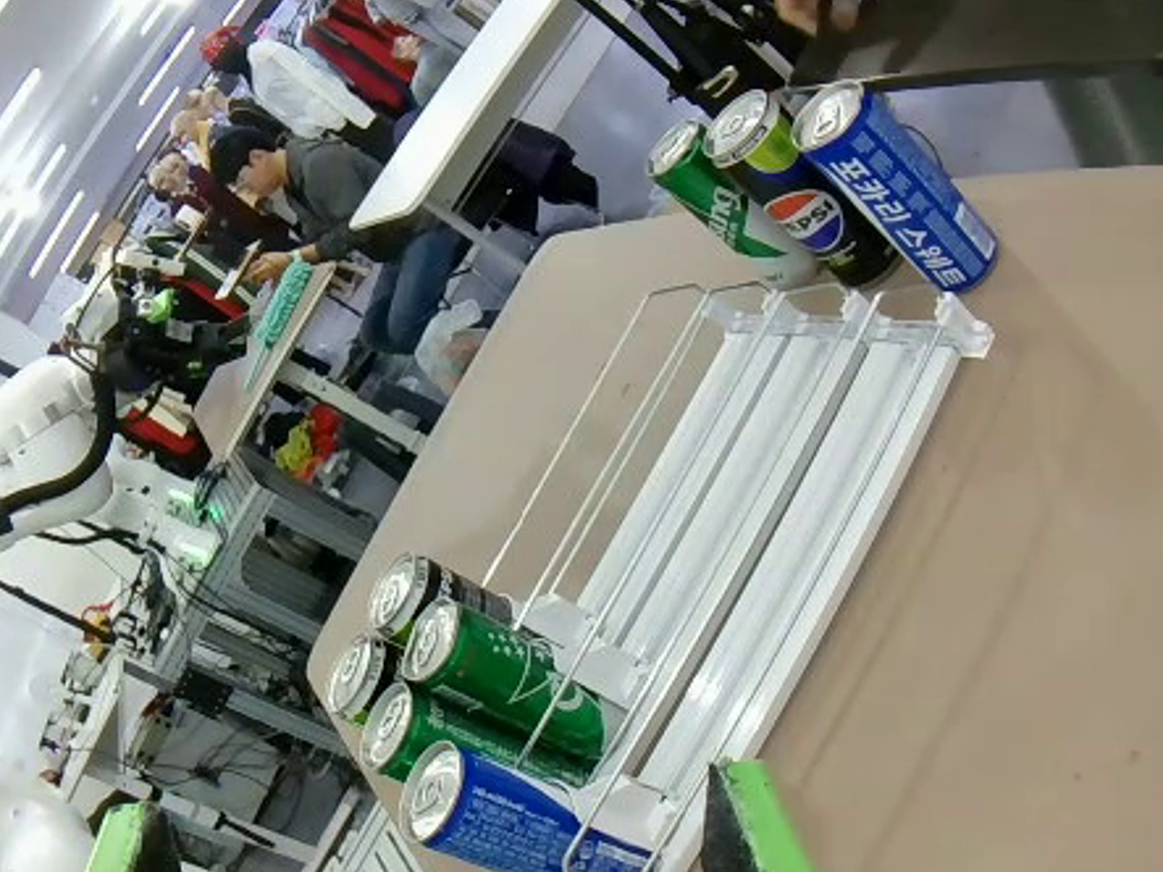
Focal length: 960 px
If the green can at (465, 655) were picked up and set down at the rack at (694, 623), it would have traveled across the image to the right.
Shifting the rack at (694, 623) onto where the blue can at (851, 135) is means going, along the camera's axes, 61 millimetres to the right, 253 millimetres up and 130 millimetres back.
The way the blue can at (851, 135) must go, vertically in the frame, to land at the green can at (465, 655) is down.
